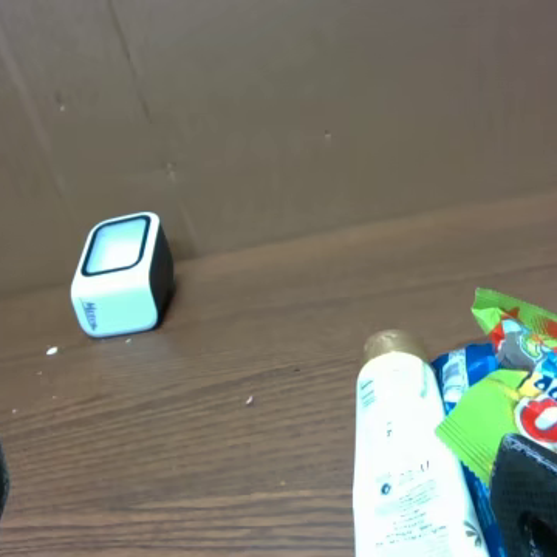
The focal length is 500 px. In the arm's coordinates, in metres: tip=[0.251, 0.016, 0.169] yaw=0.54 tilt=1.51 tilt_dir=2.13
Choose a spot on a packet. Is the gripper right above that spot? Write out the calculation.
Packet: at (540, 342)
Where the gripper would land: below the image
Gap right in the image ~ 0.132 m
Gap up in the image ~ 0.155 m
Image right, in the arm's axes = (cos(yaw), sin(yaw)) = (cos(0.54), sin(0.54)) = (0.858, 0.514)
Image up, in the arm's axes = (-sin(yaw), cos(yaw)) = (-0.514, 0.858)
Move = gap right * image right + gap up * image up = 0.132 * (0.858, 0.514) + 0.155 * (-0.514, 0.858) = (0.034, 0.201) m
Target = tip + move = (0.251, 0.016) + (0.034, 0.201) = (0.285, 0.217) m
Distance to move = sqrt(0.034**2 + 0.201**2) = 0.204 m
Lined up (within 0.02 m)? 0.204 >= 0.02, so no
